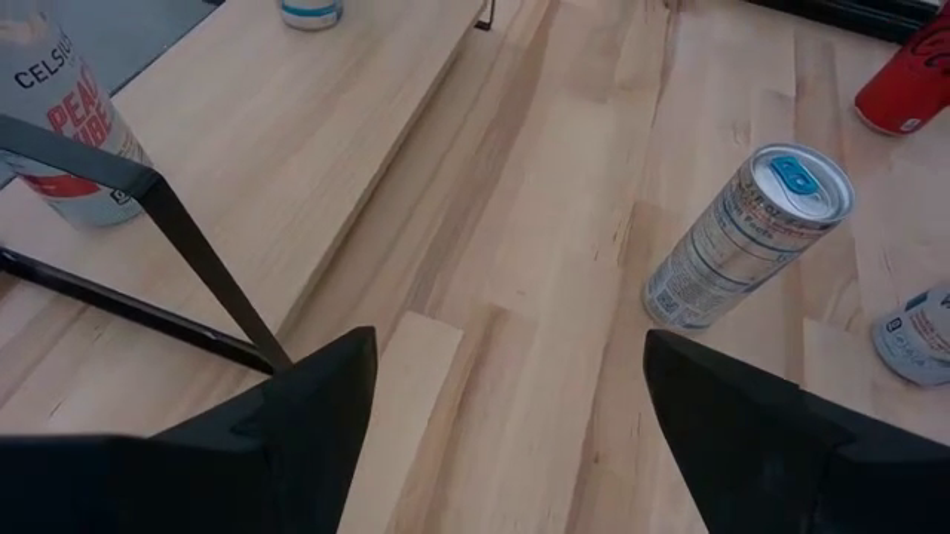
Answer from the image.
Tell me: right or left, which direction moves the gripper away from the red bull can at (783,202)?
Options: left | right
left
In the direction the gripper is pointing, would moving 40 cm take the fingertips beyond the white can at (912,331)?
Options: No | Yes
Yes
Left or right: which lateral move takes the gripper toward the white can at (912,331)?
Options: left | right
right
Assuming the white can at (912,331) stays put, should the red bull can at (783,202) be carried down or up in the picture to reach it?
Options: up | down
down
